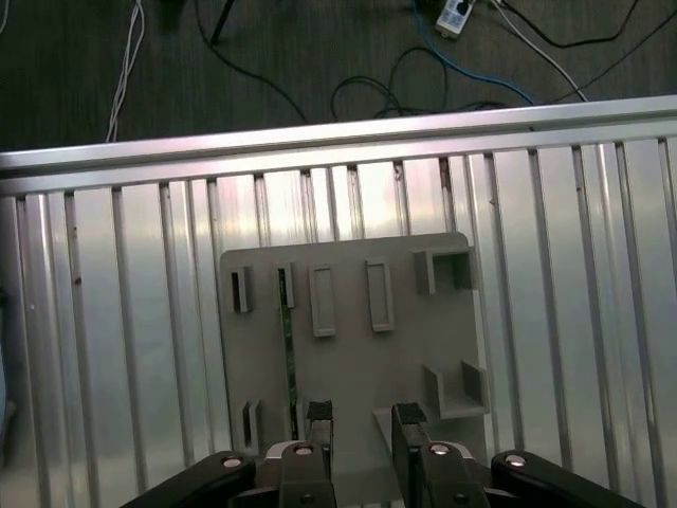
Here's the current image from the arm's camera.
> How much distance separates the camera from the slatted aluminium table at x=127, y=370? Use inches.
13.6 in
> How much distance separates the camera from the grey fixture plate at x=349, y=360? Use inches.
13.5 in
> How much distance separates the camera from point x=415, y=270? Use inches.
13.7 in
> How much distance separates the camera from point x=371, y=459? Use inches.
13.5 in
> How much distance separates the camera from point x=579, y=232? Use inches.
14.3 in
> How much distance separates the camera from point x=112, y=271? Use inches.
13.7 in
